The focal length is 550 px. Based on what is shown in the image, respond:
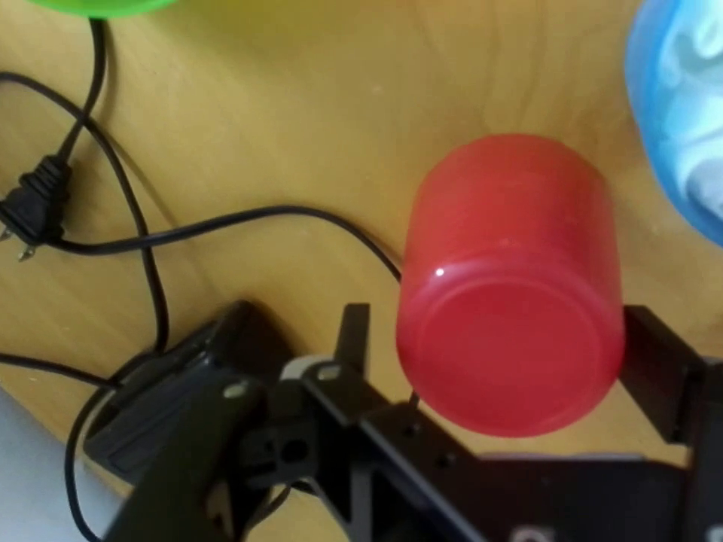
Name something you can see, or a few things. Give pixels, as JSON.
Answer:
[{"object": "looping cord", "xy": [257, 214]}]

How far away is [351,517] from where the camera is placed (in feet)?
0.348

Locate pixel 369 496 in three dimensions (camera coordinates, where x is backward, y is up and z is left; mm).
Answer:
(-101, -41, -2)

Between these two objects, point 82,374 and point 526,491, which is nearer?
point 526,491

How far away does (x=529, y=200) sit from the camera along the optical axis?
0.487 feet

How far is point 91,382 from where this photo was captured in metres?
0.287

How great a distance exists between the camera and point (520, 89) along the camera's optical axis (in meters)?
0.181

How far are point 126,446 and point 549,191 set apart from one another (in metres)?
0.197

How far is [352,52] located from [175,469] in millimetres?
147

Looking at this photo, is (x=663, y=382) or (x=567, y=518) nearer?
(x=567, y=518)

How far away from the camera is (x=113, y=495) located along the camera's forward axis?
13.04 inches

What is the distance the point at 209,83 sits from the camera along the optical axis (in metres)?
0.206

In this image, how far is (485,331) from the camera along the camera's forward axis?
0.454 feet

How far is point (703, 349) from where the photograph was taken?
20.5 cm

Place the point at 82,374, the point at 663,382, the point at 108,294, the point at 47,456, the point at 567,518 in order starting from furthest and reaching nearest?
the point at 47,456
the point at 82,374
the point at 108,294
the point at 663,382
the point at 567,518

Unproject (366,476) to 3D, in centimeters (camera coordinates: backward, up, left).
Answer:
(-9.7, -3.6, -0.1)

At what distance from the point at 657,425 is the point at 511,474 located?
0.234 ft

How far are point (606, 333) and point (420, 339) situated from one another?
0.046 metres
